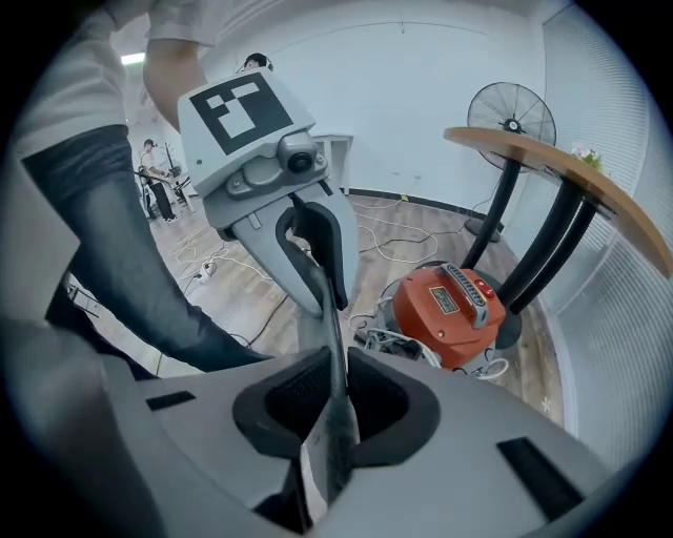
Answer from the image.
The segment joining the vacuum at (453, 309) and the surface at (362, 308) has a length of 53.7 centimetres.
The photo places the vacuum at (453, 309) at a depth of 24.6 centimetres.
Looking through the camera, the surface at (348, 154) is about 170.7 centimetres away.
